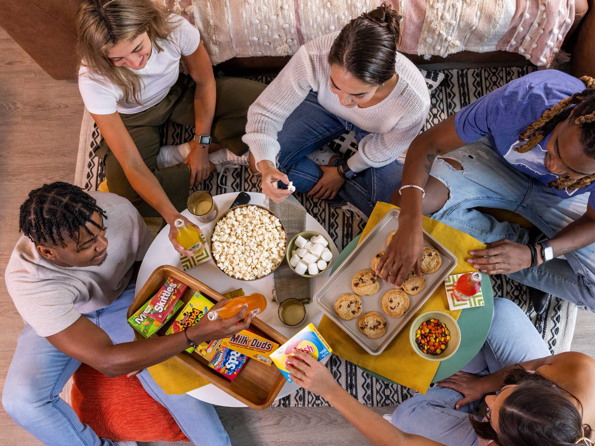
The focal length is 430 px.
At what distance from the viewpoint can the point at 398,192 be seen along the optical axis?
6.08ft

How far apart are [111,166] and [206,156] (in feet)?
1.50

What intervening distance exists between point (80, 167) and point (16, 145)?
0.47 meters

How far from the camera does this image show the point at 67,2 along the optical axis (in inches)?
74.1

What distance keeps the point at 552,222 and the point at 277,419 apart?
161 centimetres

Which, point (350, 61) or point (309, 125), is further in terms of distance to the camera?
point (309, 125)

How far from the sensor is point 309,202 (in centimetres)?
228

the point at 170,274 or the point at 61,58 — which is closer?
the point at 170,274

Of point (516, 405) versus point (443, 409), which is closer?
point (516, 405)

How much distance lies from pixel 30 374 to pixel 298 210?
1.30 metres

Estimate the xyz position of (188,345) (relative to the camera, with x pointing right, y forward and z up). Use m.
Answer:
(-0.38, 1.50, -0.43)

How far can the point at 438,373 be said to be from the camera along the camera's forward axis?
1.55m

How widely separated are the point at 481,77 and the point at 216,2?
1.47 m

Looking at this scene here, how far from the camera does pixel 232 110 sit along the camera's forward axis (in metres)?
2.17

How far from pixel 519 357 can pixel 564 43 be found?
5.44 feet

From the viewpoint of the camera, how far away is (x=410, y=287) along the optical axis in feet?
5.14

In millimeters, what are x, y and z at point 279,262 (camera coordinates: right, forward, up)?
(-65, 1565, -146)

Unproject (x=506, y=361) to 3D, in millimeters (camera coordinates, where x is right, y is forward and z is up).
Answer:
(857, 1728, -569)

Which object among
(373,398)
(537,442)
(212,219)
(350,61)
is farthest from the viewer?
(373,398)

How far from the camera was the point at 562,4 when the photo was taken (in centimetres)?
192

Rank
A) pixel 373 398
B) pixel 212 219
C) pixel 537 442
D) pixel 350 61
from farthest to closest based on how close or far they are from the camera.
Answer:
pixel 373 398
pixel 212 219
pixel 350 61
pixel 537 442

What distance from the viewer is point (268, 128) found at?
1827 mm

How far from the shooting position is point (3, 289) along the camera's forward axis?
93.1 inches
